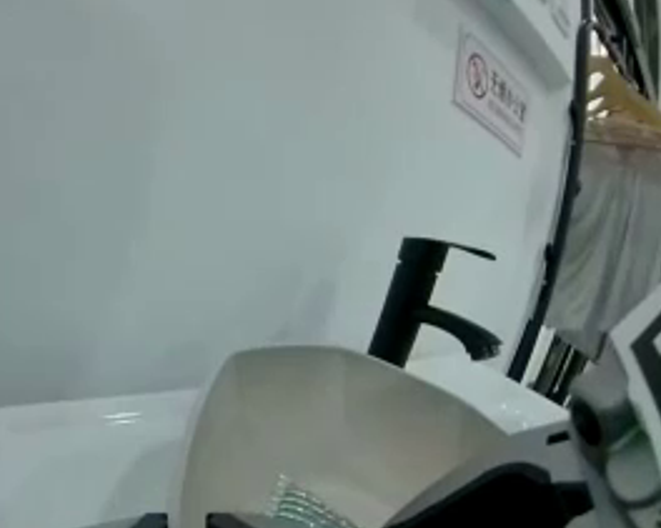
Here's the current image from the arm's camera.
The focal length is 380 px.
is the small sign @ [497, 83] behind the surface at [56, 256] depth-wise Yep.
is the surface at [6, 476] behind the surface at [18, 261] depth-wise Nope.
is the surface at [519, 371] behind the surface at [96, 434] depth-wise Yep.
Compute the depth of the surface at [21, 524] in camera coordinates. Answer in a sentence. Relative to the camera, the surface at [21, 524] sits at a depth of 127 mm.
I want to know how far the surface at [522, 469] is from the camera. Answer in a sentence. Seen from the camera, the surface at [522, 469] lies at a depth of 152 mm.
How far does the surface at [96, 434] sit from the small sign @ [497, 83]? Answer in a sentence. The small sign @ [497, 83] and the surface at [96, 434] are 714 mm apart.
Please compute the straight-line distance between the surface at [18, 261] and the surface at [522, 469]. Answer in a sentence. As the crow flies, the surface at [18, 261] to the surface at [522, 469] is 318 mm.
